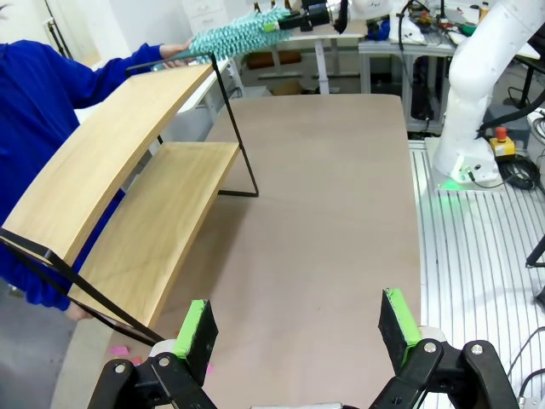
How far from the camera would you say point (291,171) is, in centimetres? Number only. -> 76.9
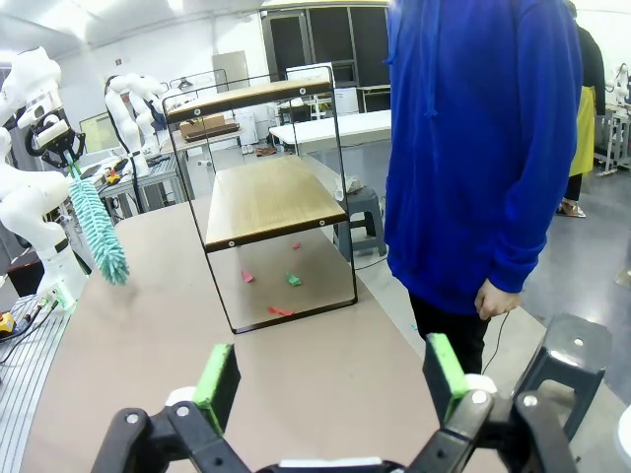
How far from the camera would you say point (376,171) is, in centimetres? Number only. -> 381.7
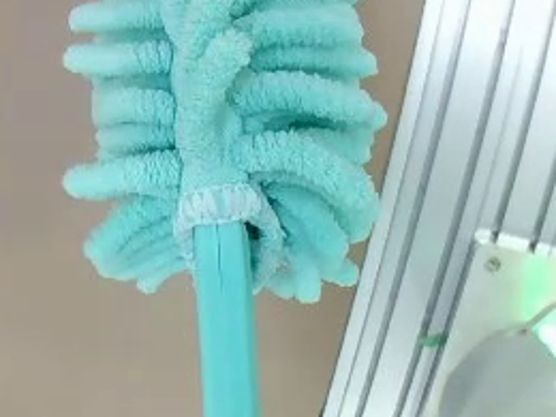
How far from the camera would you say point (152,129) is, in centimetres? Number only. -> 14.0
